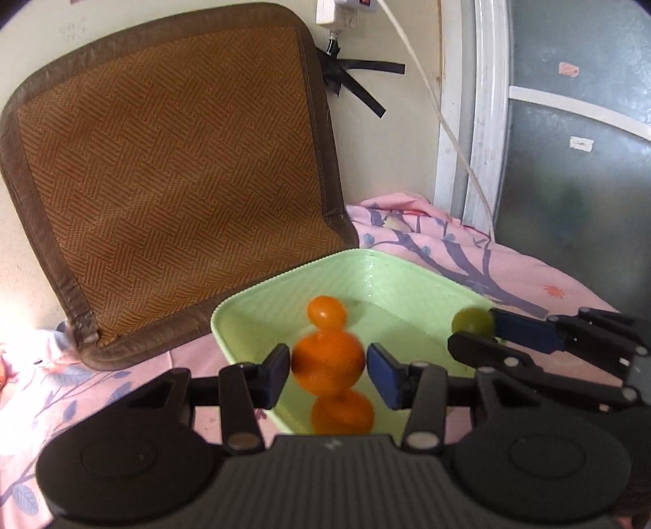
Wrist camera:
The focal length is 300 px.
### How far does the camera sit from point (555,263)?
Around 43.6 centimeters.

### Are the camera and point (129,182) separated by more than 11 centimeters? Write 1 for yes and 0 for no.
1

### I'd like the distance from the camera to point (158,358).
Around 24.8 centimeters.

